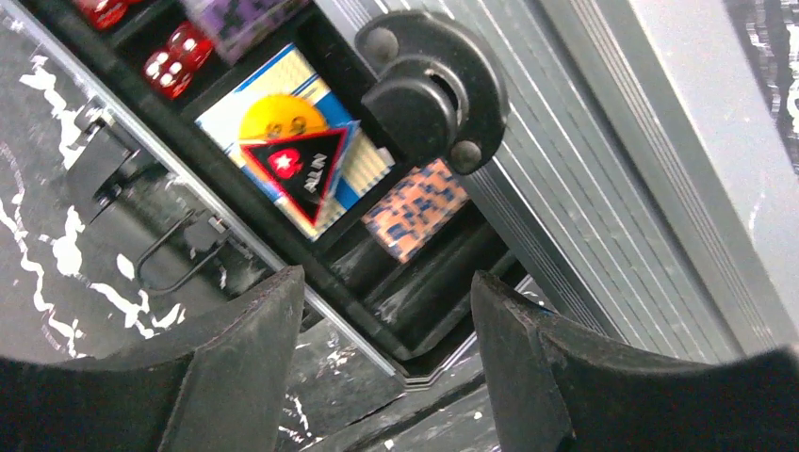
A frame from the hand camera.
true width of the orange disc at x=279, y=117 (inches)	1
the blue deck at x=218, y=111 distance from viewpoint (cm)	21
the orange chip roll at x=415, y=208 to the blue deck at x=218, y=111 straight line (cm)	12
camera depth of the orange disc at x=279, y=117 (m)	0.22
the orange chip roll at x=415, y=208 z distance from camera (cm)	25
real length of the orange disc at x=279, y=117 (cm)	4
